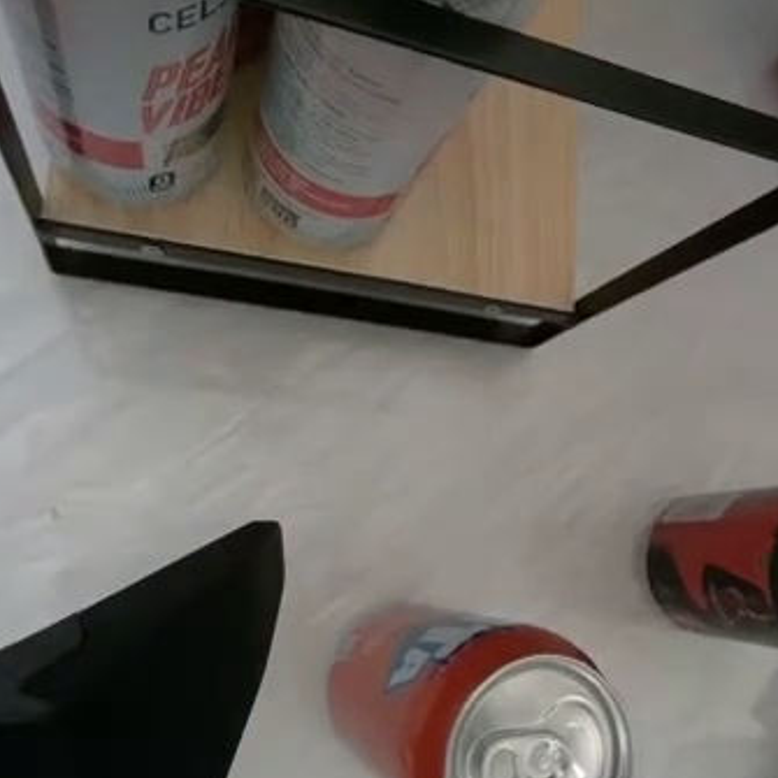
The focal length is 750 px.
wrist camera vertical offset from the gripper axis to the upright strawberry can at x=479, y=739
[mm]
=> 81 down
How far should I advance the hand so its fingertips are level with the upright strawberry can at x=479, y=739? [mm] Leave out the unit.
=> 49
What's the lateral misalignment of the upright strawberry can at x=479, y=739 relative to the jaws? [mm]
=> 4 to the left
